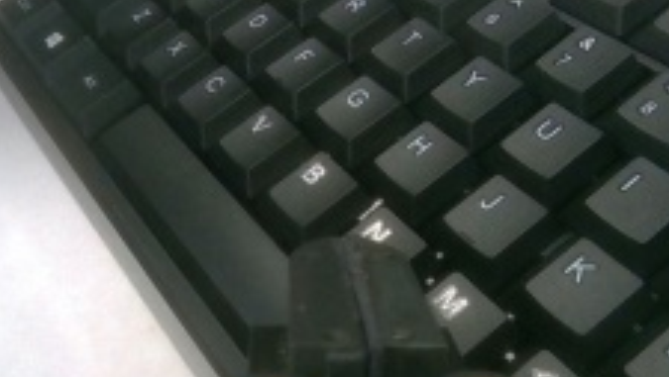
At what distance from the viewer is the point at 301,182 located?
12.8 centimetres

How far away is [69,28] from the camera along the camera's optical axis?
174mm

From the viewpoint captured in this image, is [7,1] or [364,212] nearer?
[364,212]

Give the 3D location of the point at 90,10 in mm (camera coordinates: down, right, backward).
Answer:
(-49, -67, -176)

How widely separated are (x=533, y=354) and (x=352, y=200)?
0.141 feet

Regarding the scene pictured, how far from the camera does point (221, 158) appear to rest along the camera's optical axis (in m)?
0.14

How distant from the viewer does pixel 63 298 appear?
0.14 metres

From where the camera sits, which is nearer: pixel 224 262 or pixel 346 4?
pixel 224 262

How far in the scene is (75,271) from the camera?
0.486 ft

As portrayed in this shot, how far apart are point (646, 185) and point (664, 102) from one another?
0.75 inches

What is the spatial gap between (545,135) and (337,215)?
0.135 ft

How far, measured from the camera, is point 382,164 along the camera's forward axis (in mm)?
126

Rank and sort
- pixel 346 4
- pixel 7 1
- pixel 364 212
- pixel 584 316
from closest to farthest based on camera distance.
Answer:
pixel 584 316 < pixel 364 212 < pixel 346 4 < pixel 7 1

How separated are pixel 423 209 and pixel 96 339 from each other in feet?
0.25

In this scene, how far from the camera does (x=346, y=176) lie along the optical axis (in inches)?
4.99

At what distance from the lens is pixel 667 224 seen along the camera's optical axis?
10.9 cm

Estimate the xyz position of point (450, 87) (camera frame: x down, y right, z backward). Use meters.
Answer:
(-0.020, 0.023, -0.135)

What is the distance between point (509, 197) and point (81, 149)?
99mm

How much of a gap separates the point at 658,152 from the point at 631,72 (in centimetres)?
2.0

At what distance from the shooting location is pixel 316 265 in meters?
0.09

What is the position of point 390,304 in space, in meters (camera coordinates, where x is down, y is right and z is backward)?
(0.015, 0.007, -0.081)

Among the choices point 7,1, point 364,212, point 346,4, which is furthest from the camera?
point 7,1

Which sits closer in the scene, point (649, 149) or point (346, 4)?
point (649, 149)
